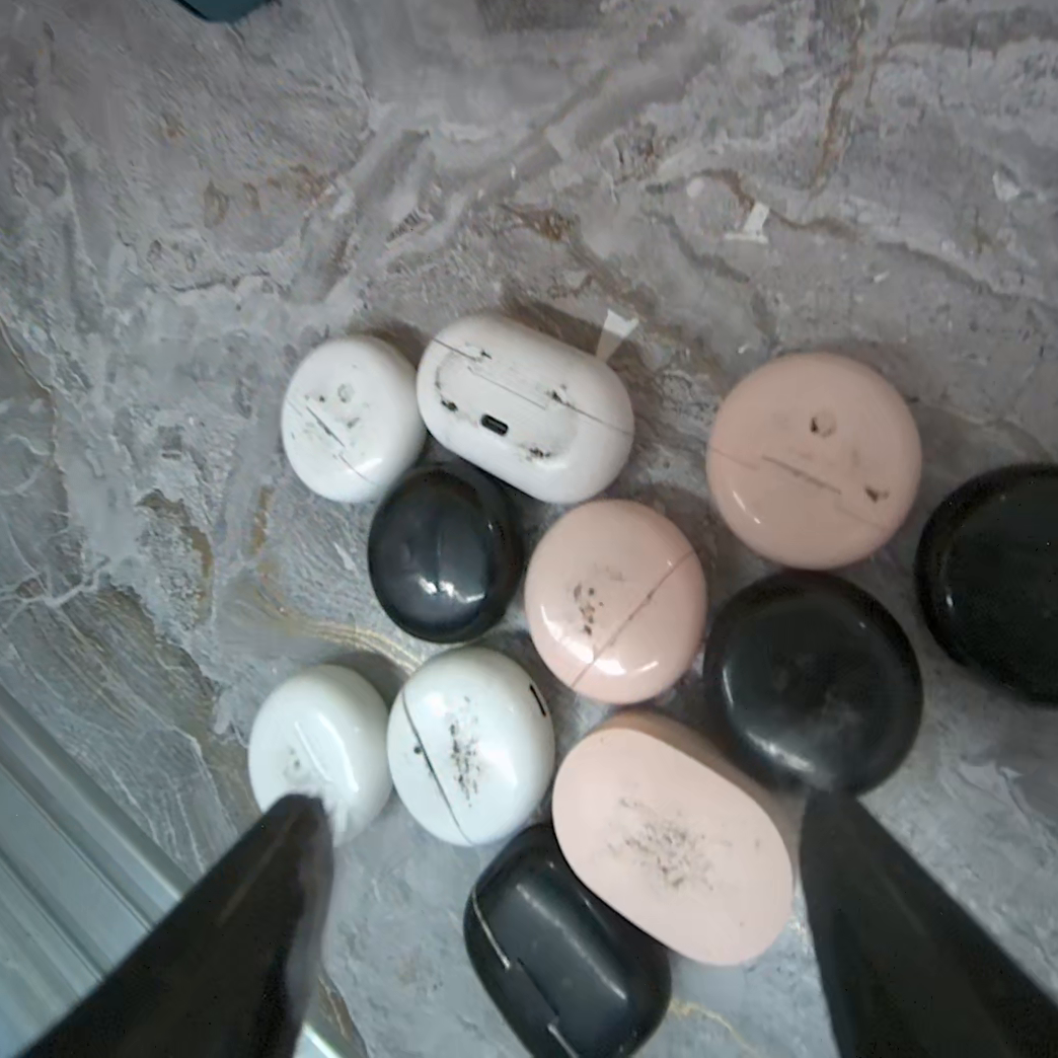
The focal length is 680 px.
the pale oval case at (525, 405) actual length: 6.5 centimetres
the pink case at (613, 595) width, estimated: 4.8 centimetres
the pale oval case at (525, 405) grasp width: 3.9 centimetres
